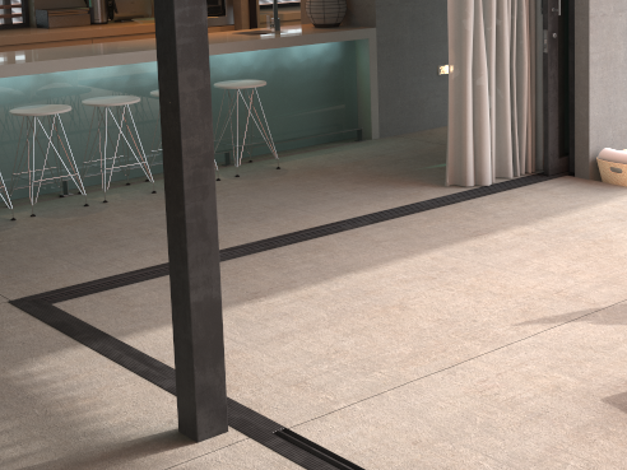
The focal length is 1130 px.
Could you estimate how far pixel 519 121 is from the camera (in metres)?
7.49

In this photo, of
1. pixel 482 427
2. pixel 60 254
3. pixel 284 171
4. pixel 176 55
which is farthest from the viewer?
pixel 284 171

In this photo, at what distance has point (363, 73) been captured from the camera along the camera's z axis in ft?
29.4

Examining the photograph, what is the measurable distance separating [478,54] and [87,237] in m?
2.67

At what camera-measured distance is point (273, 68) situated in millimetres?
8534

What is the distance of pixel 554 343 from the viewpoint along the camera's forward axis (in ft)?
15.2

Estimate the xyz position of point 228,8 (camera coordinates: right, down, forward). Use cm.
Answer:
(-79, -210, 1039)

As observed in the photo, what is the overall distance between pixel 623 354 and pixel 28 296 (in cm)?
277

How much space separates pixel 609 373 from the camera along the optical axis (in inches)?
169

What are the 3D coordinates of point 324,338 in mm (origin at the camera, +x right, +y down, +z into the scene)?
(49, 428, 4825)

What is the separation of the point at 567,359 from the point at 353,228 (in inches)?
88.4

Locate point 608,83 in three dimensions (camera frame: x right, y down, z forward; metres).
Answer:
(1.98, -1.01, 7.38)

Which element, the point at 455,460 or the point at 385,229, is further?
the point at 385,229

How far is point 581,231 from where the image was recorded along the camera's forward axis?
623cm

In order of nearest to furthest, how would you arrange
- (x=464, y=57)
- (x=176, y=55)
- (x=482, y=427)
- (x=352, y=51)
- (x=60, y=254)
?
(x=176, y=55) < (x=482, y=427) < (x=60, y=254) < (x=464, y=57) < (x=352, y=51)

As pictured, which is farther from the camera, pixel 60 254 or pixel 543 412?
pixel 60 254

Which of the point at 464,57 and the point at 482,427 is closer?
the point at 482,427

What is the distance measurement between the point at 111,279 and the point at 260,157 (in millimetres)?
3009

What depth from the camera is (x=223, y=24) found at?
10395 mm

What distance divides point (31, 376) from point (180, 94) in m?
1.52

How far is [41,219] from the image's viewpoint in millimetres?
6952

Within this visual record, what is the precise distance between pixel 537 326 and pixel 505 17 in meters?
2.96

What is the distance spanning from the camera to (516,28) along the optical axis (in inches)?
289
